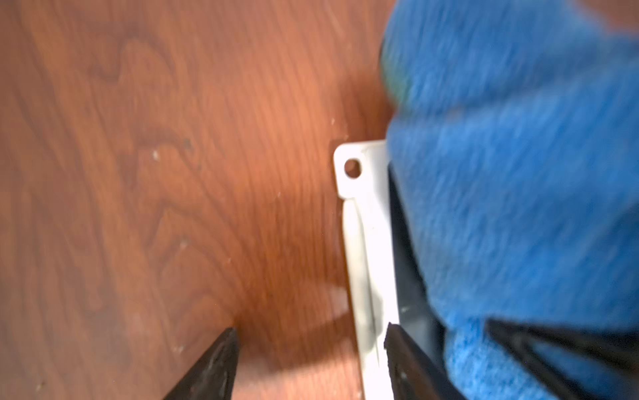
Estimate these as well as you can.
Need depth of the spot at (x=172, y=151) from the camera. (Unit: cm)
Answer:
8.0 centimetres
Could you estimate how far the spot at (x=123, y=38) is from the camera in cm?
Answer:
7.4 centimetres
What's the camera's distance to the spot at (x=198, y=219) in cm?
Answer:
8.4 centimetres
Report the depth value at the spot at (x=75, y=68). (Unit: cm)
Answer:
7.3 centimetres
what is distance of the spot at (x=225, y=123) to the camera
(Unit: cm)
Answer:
8.1 centimetres
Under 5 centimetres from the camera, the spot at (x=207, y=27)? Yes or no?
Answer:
No
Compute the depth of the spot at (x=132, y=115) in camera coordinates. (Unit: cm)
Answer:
7.7 centimetres
